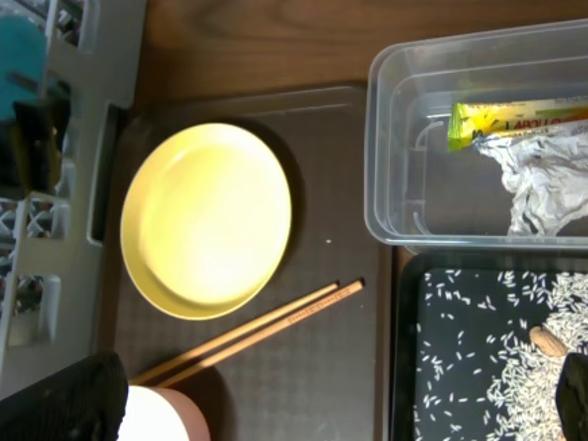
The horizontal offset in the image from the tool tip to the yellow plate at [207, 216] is 12.7 centimetres left.
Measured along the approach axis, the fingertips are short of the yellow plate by 31.9 centimetres.
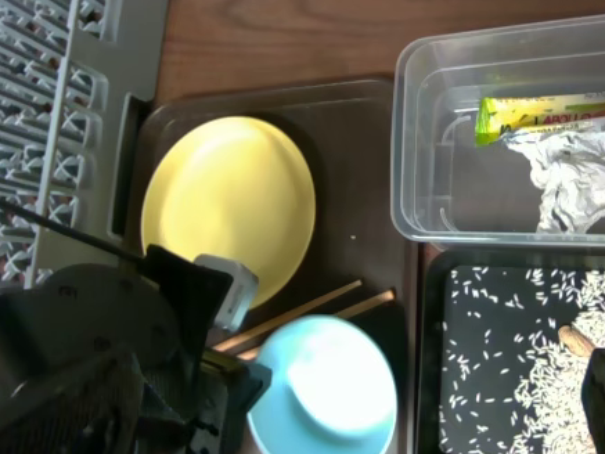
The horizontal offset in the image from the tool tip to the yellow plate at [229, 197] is 12.4 centimetres left.
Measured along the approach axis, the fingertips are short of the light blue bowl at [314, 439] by 18.8 centimetres.
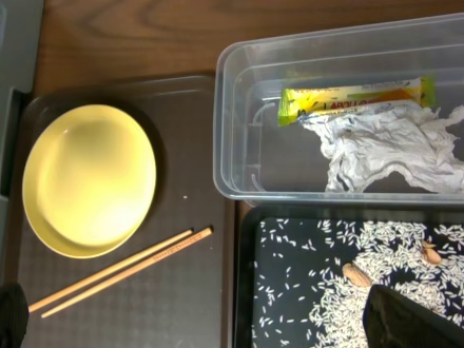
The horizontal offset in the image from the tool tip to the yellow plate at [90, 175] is 12.7 centimetres left.
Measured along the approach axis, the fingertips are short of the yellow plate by 32.1 centimetres.
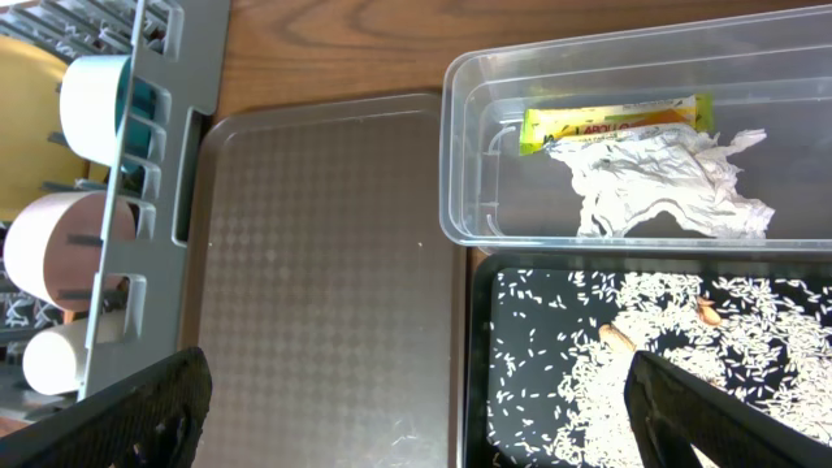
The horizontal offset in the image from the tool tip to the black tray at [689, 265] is 20.5 centimetres right.
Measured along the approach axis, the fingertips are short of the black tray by 20.3 centimetres.
